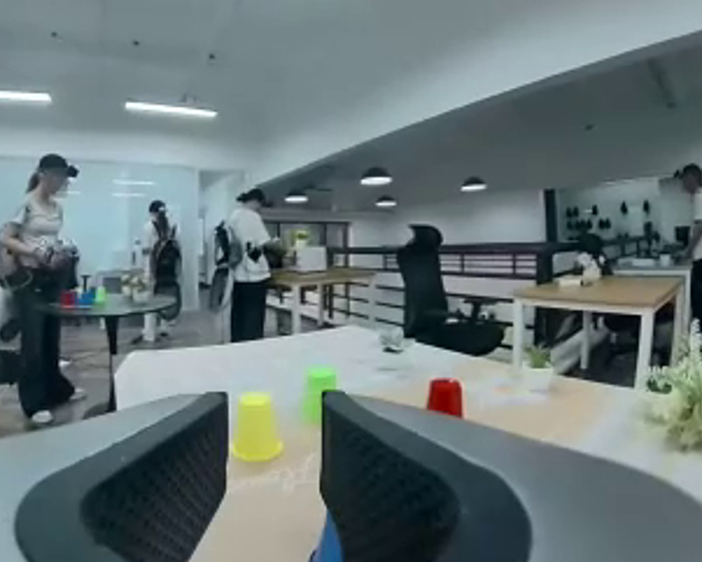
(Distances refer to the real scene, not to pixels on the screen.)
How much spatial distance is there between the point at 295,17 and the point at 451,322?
11.702 ft

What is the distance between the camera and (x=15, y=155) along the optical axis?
10.863 ft

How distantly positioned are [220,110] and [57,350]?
4.658m

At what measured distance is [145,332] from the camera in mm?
3482

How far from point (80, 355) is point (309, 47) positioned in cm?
446.3

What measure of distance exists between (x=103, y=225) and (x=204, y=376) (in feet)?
15.919

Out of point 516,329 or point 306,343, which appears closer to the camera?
point 306,343

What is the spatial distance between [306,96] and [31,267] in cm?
412.0

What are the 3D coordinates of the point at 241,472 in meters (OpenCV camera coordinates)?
(-0.132, 0.254, 0.429)

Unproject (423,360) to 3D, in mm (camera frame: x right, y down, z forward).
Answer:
(183, 200, 912)

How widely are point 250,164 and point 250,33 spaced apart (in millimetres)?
2419

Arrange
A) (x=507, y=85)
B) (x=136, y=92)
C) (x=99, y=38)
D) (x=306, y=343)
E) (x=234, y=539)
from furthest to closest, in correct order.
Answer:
(x=136, y=92), (x=99, y=38), (x=507, y=85), (x=306, y=343), (x=234, y=539)

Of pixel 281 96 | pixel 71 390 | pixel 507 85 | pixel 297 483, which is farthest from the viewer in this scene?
pixel 281 96

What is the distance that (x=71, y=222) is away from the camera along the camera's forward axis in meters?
3.956

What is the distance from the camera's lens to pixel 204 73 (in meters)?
4.281

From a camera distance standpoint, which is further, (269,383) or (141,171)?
(141,171)

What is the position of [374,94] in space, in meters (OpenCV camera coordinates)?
(0.313, -1.989, 3.515)

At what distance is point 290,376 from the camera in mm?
789

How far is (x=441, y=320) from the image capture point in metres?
2.356

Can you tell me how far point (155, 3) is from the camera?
2.664m

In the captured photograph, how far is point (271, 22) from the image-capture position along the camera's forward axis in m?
3.327

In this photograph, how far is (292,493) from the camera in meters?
0.399

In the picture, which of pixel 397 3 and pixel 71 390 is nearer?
pixel 71 390
